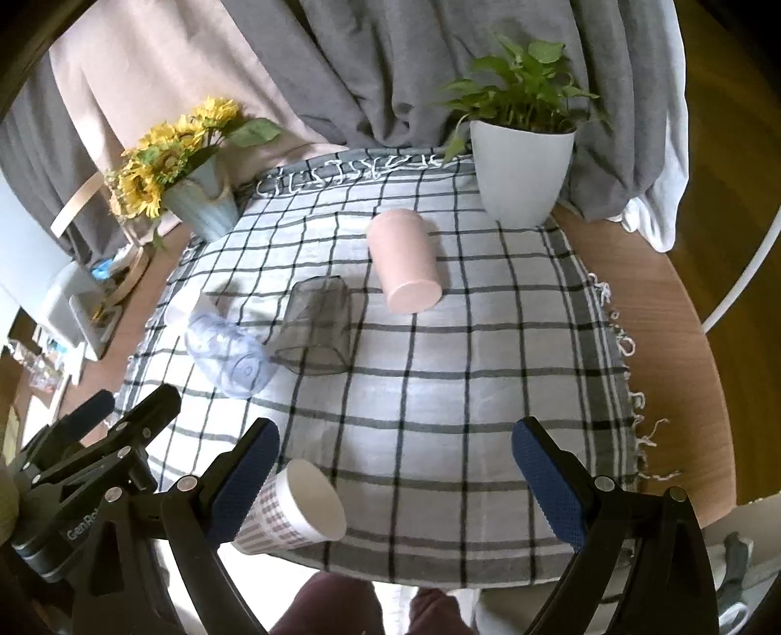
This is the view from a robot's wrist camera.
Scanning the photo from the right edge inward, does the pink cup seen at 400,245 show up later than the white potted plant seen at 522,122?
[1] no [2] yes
2
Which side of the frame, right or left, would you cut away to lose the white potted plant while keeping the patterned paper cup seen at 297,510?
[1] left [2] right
2
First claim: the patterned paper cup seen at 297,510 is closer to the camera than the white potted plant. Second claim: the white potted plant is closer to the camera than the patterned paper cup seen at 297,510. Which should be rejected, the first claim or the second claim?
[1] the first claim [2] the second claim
2
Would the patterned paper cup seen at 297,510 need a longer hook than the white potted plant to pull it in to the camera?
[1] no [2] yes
1
